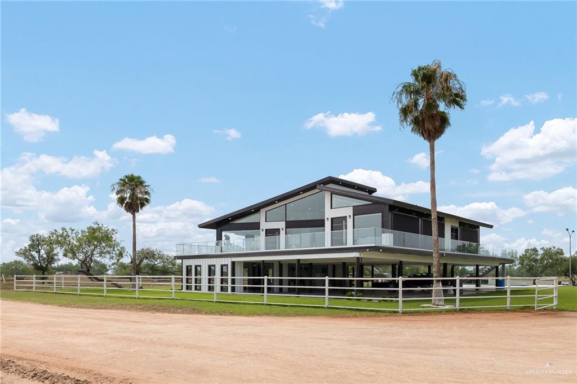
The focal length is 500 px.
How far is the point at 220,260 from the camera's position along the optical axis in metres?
35.2

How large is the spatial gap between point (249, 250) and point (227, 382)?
25.2 metres

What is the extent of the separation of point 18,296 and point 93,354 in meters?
21.9

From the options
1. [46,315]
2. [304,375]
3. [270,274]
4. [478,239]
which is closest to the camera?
[304,375]

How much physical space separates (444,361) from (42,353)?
8.32m

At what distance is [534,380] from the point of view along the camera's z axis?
7.84 m

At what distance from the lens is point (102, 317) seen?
56.8 feet

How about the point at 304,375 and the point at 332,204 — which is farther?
the point at 332,204

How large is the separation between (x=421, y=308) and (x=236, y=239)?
17407 mm

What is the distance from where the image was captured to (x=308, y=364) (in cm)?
896

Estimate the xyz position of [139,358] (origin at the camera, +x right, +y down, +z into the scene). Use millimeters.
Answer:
(-2909, 3255, 9734)

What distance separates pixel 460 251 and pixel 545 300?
35.4 feet

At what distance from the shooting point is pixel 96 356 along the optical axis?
10.1m

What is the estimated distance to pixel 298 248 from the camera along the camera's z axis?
98.6ft

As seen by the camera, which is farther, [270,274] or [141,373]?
[270,274]

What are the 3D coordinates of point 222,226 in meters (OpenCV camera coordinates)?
(-5.02, 2.61, 37.84)

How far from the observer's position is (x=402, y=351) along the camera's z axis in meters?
10.3

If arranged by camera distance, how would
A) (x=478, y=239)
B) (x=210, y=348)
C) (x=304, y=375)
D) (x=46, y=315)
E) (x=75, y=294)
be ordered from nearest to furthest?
(x=304, y=375), (x=210, y=348), (x=46, y=315), (x=75, y=294), (x=478, y=239)

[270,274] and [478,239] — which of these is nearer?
[270,274]

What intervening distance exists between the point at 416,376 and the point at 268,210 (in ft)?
90.2

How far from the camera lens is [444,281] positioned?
35219 millimetres

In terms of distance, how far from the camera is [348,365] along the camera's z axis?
29.0ft

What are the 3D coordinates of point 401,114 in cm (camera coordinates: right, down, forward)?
(546, -373, 2411)
